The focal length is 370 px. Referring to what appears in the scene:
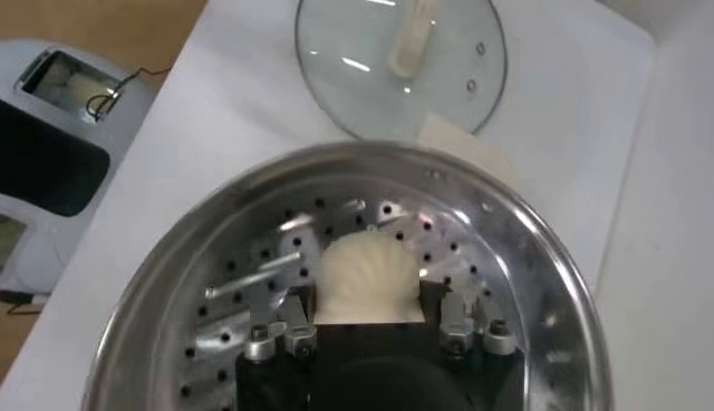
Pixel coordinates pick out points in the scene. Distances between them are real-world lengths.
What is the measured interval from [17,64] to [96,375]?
1.057 m

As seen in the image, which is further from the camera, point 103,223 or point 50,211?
point 50,211

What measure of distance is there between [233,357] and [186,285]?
2.53 inches

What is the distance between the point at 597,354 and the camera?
8.82 inches

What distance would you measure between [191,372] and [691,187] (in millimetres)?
658

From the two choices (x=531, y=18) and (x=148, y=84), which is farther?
(x=148, y=84)

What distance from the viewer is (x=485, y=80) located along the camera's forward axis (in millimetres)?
487

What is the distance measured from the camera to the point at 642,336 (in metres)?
0.447

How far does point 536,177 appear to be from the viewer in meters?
0.489

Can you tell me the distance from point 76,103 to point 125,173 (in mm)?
795

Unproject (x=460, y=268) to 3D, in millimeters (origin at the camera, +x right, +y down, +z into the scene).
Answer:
(78, 44, 285)

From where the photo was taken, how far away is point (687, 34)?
556 mm

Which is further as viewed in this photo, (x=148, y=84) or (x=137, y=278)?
(x=148, y=84)

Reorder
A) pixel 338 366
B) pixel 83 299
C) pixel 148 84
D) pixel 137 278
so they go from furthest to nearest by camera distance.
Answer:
pixel 148 84
pixel 83 299
pixel 137 278
pixel 338 366

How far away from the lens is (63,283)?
0.359 metres

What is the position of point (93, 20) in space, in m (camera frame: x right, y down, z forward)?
(-0.818, -0.586, 1.116)

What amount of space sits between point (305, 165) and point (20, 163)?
0.811m

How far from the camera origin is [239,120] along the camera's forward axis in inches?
16.16

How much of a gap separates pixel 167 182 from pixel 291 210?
199 millimetres

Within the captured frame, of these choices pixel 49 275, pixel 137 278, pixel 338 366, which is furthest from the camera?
pixel 49 275

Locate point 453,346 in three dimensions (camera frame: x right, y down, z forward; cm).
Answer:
(3.7, 5.3, 14.4)

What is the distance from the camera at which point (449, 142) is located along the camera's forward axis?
46.7 cm

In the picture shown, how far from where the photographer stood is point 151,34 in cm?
115.0
